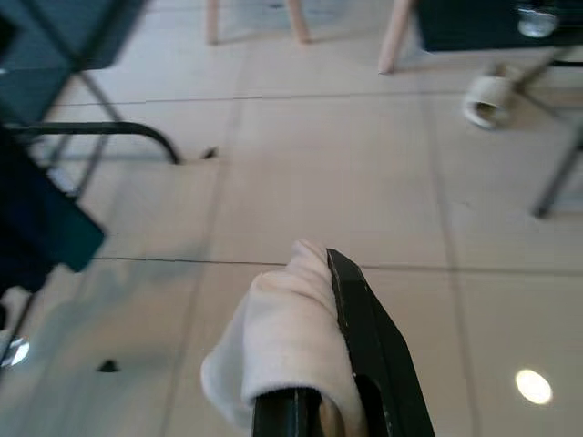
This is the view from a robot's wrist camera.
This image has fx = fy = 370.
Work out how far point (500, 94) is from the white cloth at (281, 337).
around 104.0 cm
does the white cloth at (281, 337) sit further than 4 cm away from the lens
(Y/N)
Y
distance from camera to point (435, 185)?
around 87.3 cm
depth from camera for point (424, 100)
around 100.9 cm
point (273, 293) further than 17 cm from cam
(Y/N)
N
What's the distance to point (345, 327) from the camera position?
around 7.5 cm
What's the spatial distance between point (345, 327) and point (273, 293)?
around 1.7 cm
